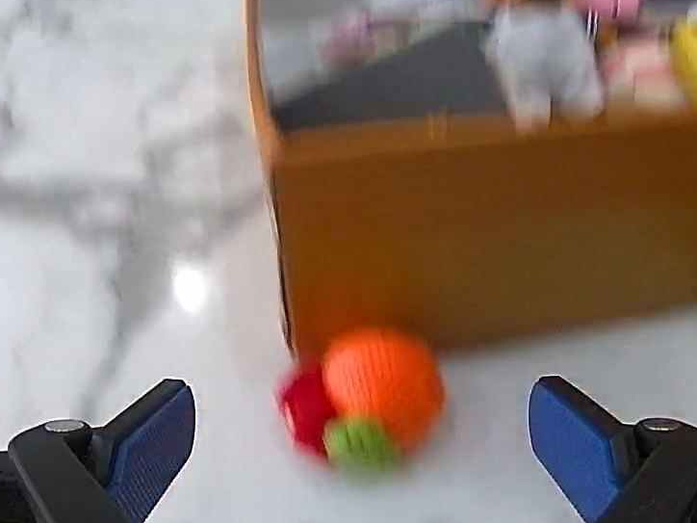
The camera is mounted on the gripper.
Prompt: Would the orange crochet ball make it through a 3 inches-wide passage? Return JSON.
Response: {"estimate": true}

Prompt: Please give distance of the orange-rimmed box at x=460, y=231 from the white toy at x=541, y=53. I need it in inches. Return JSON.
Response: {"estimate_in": 4}

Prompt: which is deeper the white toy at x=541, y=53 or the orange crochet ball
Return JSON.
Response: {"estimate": "white toy"}

